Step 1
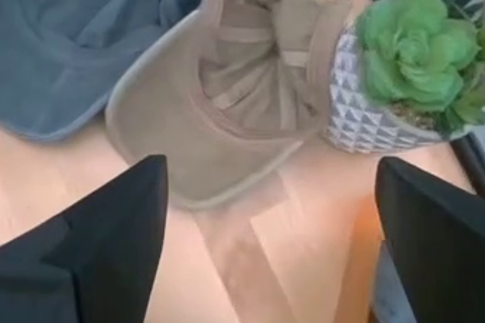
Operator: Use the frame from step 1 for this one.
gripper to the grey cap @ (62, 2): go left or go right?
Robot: I'm going with left.
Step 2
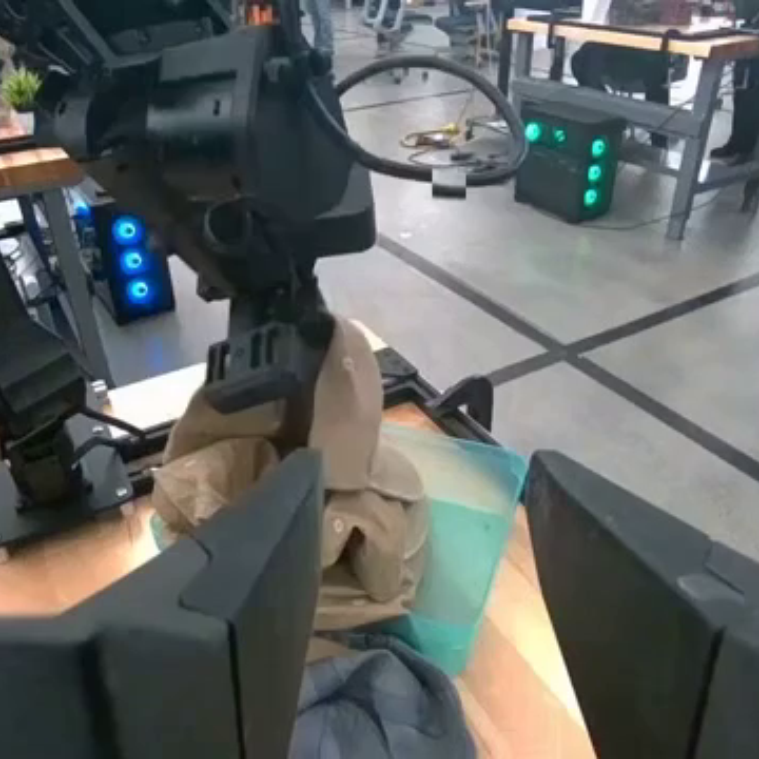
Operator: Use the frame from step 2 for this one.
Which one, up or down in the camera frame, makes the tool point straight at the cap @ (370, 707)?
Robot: Direction: down.
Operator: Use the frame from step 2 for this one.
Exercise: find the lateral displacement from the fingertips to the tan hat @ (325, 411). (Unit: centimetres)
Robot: It's 3.4 cm to the left.
